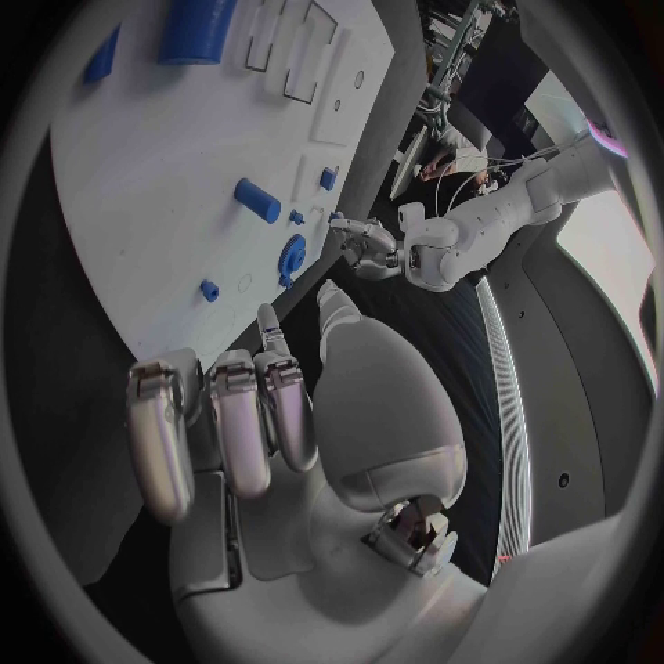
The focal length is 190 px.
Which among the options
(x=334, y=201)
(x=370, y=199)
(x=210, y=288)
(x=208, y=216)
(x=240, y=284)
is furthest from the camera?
(x=370, y=199)

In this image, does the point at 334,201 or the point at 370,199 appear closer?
the point at 334,201

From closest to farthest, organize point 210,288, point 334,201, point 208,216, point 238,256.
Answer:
point 208,216 → point 210,288 → point 238,256 → point 334,201

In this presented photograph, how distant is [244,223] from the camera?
0.501ft

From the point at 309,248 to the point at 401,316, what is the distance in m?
1.018

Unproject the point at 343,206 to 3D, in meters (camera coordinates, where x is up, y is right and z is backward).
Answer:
(0.242, 0.042, -0.413)

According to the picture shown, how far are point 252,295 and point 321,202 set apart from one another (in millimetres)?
171

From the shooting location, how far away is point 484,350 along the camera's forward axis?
162.2 cm

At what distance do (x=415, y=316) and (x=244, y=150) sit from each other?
138.9 cm

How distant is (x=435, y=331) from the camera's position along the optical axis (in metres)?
1.315

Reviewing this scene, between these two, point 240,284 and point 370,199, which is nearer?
point 240,284

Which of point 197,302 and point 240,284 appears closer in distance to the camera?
point 197,302

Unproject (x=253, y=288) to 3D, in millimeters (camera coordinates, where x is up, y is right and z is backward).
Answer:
(49, -103, -249)

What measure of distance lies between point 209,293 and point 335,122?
21.5 cm

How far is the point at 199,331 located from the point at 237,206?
4.64 inches

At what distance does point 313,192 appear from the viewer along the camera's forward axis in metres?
0.237

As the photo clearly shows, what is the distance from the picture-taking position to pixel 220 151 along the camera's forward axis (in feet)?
0.295

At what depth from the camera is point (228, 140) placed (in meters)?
0.090

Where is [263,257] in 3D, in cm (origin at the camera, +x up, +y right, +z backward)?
(7.7, -8.2, -22.9)

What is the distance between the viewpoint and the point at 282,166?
0.525ft

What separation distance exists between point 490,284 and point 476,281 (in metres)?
0.277

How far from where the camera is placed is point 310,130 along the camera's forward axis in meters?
0.159

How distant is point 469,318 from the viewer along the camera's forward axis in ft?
5.928
